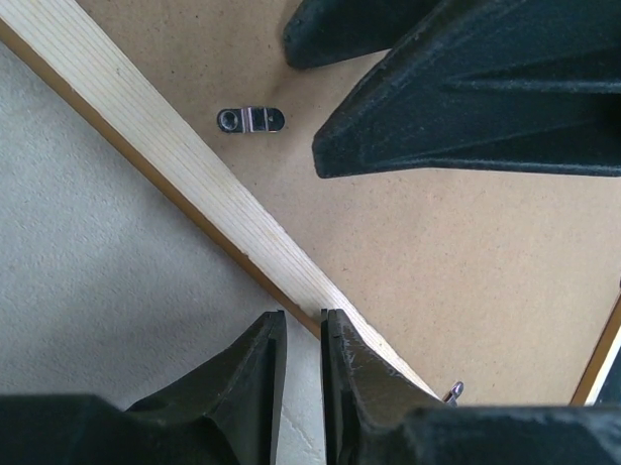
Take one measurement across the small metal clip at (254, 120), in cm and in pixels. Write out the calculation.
Physical size ≈ 2.2 cm
Endpoints: (217, 120), (284, 120)
Size in the image = 284 - 217 = 67 px
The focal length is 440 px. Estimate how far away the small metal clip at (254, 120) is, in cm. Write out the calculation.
Distance = focal length × physical size / size in the image = 440 × 2.2 / 67 = 14.4 cm
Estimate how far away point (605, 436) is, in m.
0.031
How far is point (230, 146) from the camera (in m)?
0.134
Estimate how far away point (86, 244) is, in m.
0.122
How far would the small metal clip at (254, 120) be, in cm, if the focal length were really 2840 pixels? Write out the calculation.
Distance = focal length × physical size / size in the image = 2840 × 2.2 / 67 = 93.3 cm
